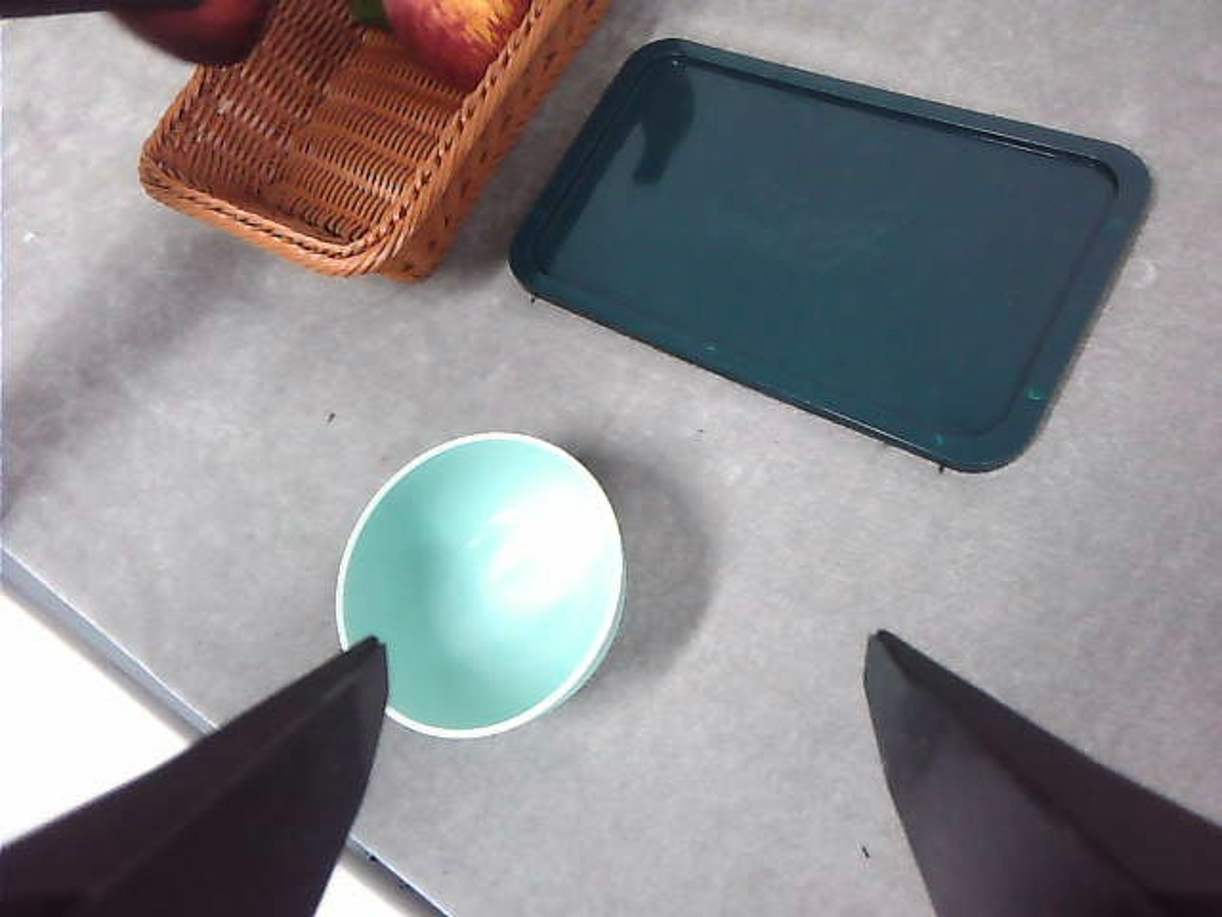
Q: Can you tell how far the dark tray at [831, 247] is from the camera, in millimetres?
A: 401 mm
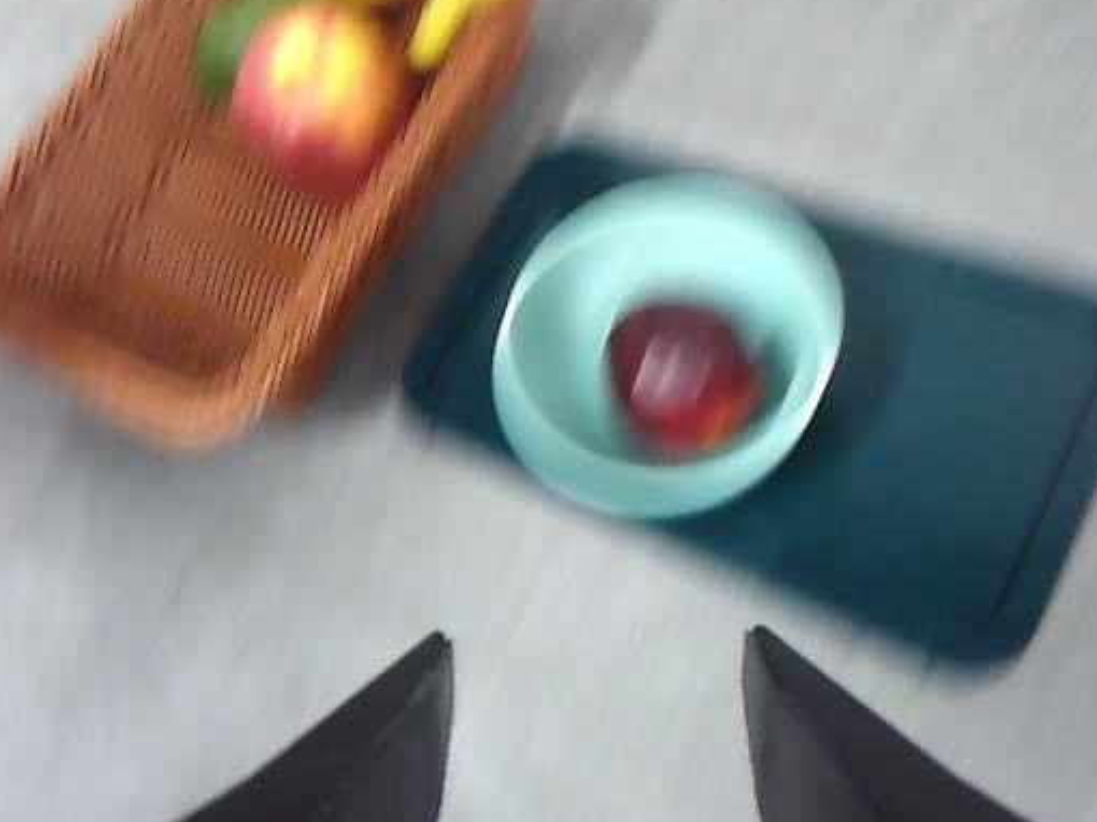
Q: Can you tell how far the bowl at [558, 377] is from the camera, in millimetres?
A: 372 mm
